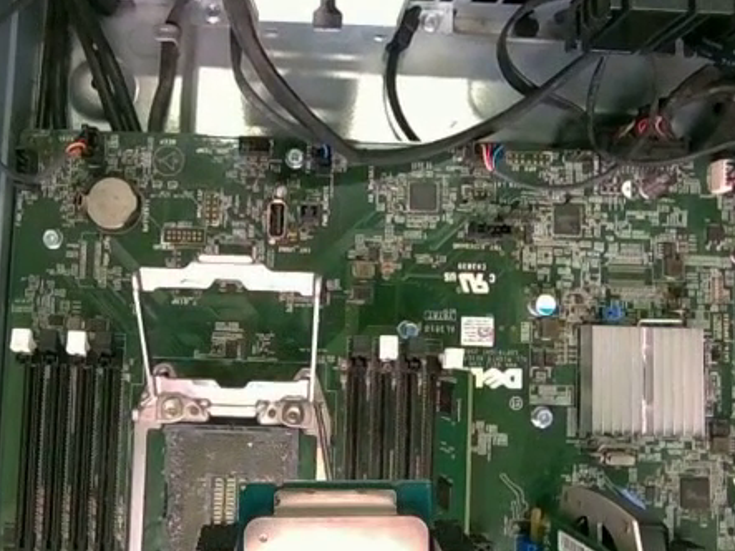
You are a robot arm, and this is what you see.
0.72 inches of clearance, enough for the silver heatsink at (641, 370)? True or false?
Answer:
False
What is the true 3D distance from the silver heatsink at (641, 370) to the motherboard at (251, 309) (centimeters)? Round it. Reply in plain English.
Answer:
distance from the silver heatsink at (641, 370) to the motherboard at (251, 309) is roughly 15 centimeters
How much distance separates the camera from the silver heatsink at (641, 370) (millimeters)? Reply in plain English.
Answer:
The silver heatsink at (641, 370) has a depth from the camera of 248 millimeters.
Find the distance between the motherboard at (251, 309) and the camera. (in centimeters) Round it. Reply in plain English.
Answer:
Along the camera's viewing axis, the motherboard at (251, 309) is 26 centimeters out.
